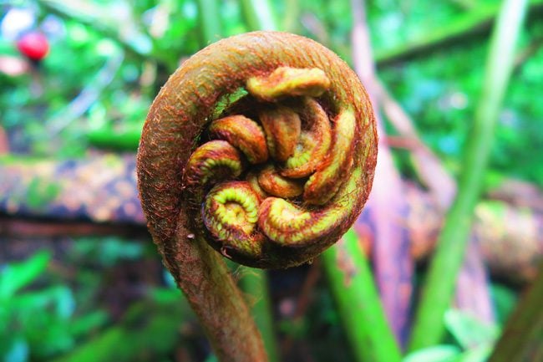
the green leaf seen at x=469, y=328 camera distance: 12.4 in
